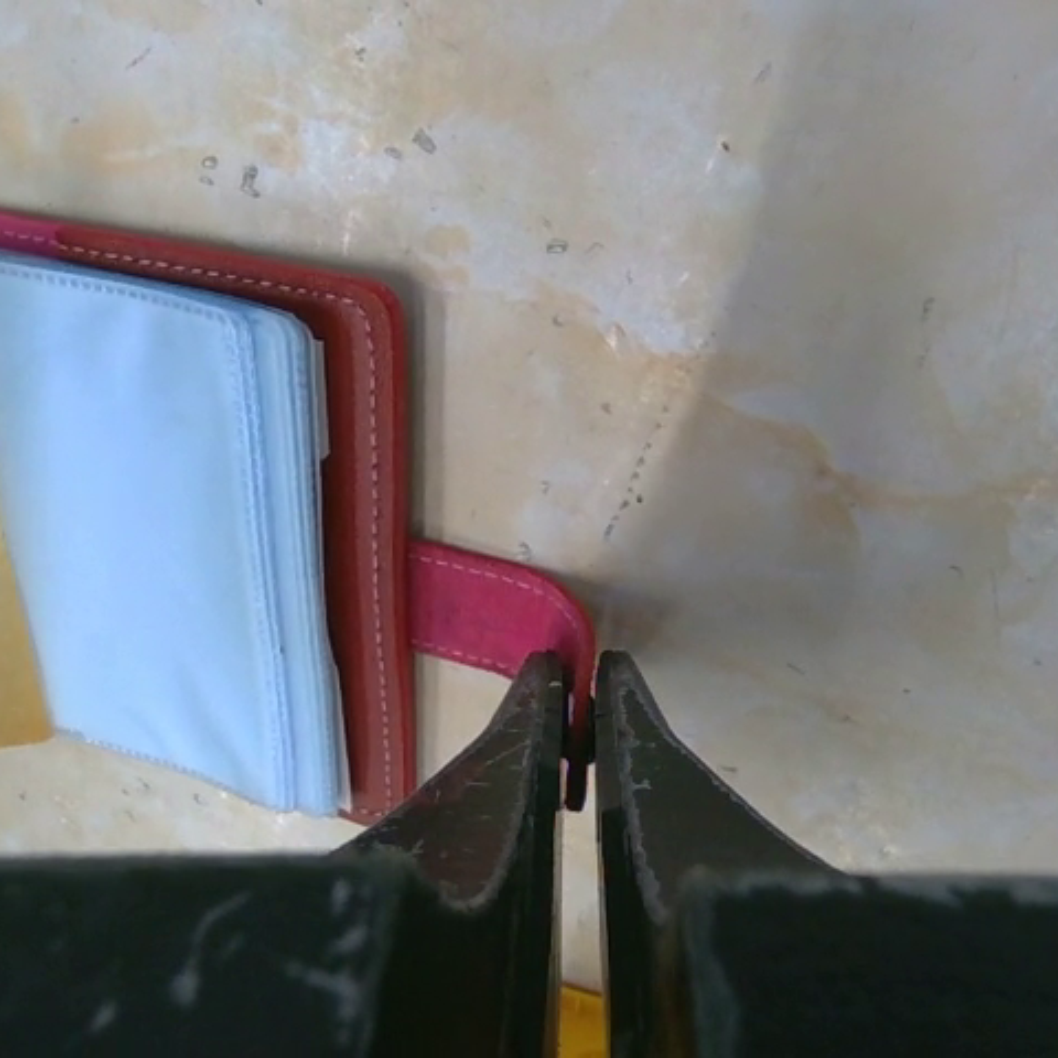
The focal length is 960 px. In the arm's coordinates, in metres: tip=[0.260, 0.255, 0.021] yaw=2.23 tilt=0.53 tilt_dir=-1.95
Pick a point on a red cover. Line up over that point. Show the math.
Red cover: at (477, 607)
Going straight down, the gripper lands at: (597, 646)
Error right in the image: about -0.020 m
Error up in the image: about 0.005 m
Image right, in the arm's axes = (cos(yaw), sin(yaw)) = (cos(2.23), sin(2.23)) = (-0.612, 0.790)
Image up, in the arm's axes = (-sin(yaw), cos(yaw)) = (-0.790, -0.612)
Move = error right * image right + error up * image up = -0.020 * (-0.612, 0.790) + 0.005 * (-0.790, -0.612) = (0.008, -0.019) m
Goal = tip + move = (0.260, 0.255) + (0.008, -0.019) = (0.268, 0.236) m
Length of the move = sqrt(0.008^2 + (-0.019)^2) = 0.021 m
Lined up before moving (within 0.02 m)? 0.021 >= 0.02, so no
